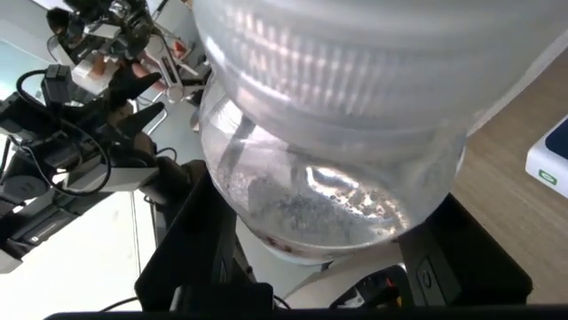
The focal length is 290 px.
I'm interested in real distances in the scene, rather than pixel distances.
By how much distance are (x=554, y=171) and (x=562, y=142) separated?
0.029m

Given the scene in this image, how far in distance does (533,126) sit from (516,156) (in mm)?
43

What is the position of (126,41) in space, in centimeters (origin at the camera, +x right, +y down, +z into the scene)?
(-78.8, -58.7, 144.1)

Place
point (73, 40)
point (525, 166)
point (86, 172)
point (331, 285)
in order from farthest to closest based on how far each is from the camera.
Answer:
point (73, 40) → point (331, 285) → point (86, 172) → point (525, 166)

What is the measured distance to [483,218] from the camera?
0.343 meters

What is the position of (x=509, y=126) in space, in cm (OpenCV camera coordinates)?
(28.7, -4.0, 36.4)

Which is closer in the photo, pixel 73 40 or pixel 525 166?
pixel 525 166

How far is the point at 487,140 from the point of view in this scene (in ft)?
1.225

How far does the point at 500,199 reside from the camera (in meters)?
0.340

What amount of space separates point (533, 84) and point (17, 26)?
188.60 inches

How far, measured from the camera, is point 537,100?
35.8 cm

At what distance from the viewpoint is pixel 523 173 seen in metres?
0.336

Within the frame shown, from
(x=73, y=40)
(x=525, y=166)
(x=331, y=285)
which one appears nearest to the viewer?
(x=525, y=166)

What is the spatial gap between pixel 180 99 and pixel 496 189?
1.946 metres

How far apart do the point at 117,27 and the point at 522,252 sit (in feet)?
5.872

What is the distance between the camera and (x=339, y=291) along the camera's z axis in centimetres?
92.9

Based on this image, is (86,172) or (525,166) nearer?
(525,166)

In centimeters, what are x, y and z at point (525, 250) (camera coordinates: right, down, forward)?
(26.1, 9.9, 30.9)

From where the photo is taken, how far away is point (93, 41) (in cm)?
148.6

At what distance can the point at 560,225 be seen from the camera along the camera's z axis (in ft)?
0.986

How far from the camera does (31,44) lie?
11.602 feet

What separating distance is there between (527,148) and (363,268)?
0.679m
